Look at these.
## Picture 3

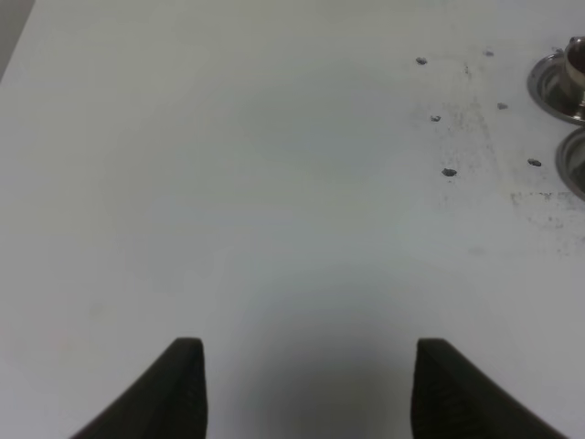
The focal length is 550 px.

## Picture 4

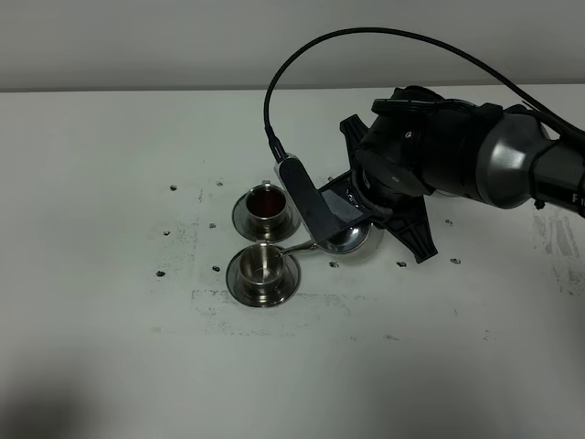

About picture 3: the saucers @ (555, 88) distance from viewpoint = 49.7 centimeters
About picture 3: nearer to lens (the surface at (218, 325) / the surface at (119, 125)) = the surface at (218, 325)
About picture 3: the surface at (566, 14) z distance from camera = 57.2 centimeters
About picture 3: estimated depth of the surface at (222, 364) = 36.3 centimeters
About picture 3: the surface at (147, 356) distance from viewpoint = 36.7 centimeters
